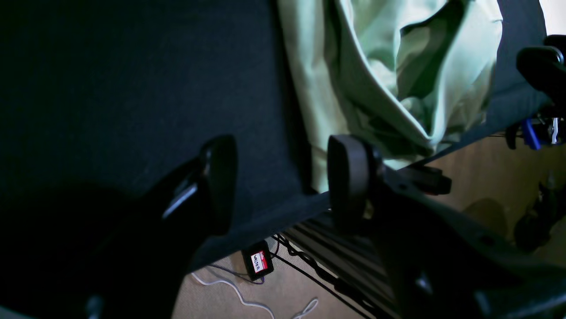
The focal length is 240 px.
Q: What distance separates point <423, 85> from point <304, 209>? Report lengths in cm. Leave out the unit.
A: 15.8
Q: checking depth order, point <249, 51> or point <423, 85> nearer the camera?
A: point <249, 51>
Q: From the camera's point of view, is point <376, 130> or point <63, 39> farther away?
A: point <376, 130>
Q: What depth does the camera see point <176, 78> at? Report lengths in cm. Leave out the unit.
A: 16.3
